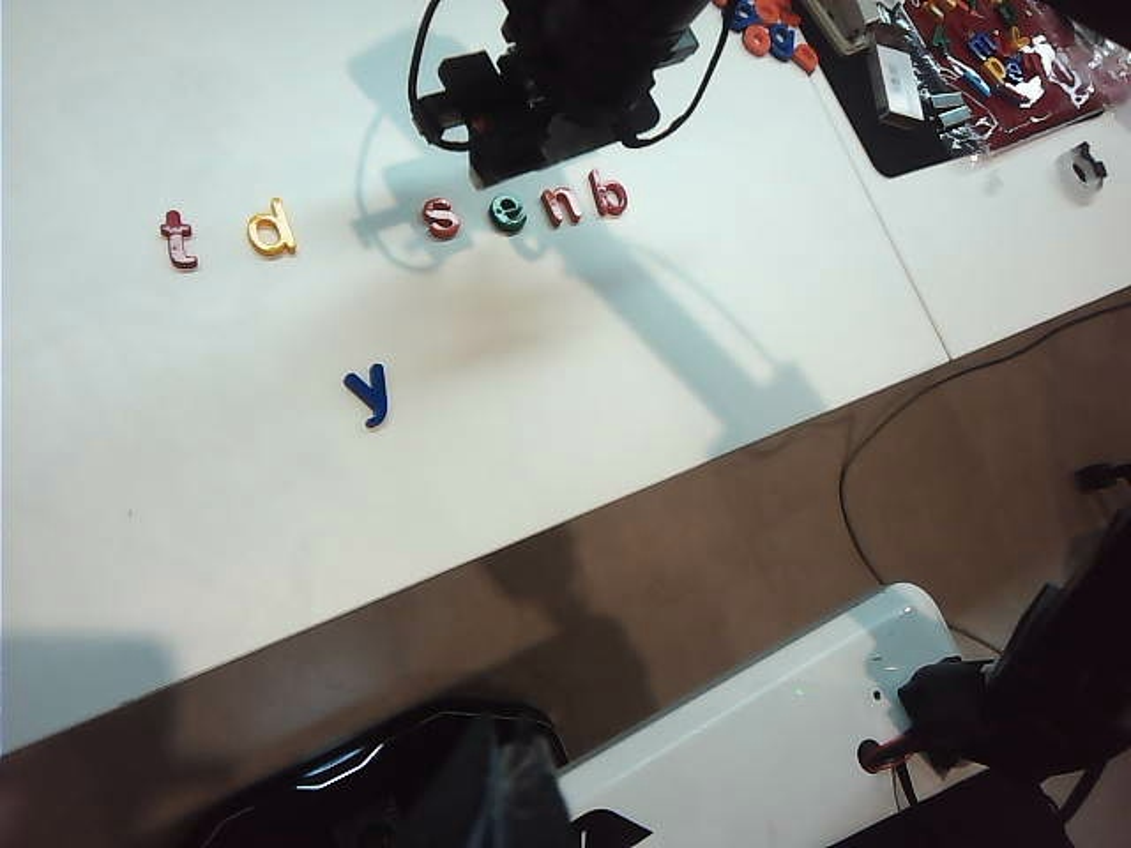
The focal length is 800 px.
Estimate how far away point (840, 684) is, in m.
0.513
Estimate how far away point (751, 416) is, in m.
0.544
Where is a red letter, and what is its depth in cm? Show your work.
Pixel: (437, 212)
Edge pixels: (431, 198), (451, 238)
Size in pixels = √((451 - 431)² + (238 - 198)²) = 45 px
Physical size ≈ 2.9 cm
Depth = focal length · physical size / size in pixels = 800 · 2.9 / 45 = 51.6 cm
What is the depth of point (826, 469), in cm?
150.6
